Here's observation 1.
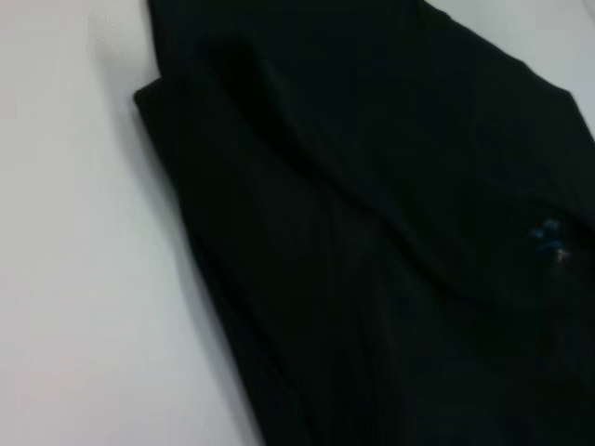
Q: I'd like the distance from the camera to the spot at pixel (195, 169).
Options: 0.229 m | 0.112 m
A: 0.229 m
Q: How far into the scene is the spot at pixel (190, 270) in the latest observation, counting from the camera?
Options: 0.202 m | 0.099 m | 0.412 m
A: 0.202 m
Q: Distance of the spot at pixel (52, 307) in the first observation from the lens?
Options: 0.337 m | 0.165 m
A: 0.165 m
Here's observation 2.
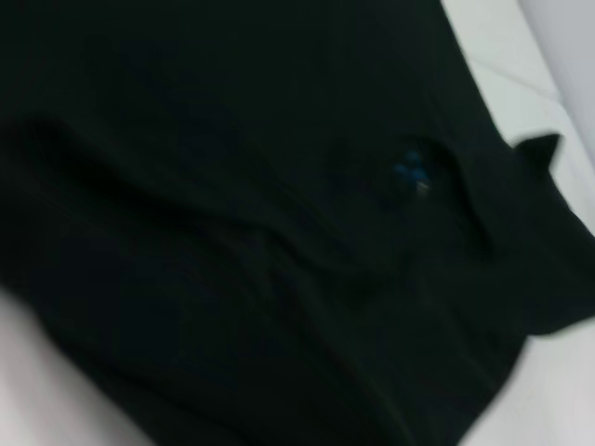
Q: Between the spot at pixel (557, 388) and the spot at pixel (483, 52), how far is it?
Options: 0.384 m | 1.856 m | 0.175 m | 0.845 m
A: 0.384 m
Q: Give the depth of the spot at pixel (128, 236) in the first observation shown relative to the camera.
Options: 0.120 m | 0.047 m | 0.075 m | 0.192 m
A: 0.192 m
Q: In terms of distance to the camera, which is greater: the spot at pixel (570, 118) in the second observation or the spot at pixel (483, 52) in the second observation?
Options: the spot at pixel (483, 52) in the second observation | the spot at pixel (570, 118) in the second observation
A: the spot at pixel (570, 118) in the second observation
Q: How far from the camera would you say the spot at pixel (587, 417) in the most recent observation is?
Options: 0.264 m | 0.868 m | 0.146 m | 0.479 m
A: 0.479 m
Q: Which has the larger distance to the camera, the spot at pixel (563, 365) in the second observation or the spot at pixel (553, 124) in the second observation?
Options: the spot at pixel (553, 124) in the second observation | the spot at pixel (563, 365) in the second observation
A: the spot at pixel (553, 124) in the second observation
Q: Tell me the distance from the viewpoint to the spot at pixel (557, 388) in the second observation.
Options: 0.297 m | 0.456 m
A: 0.456 m
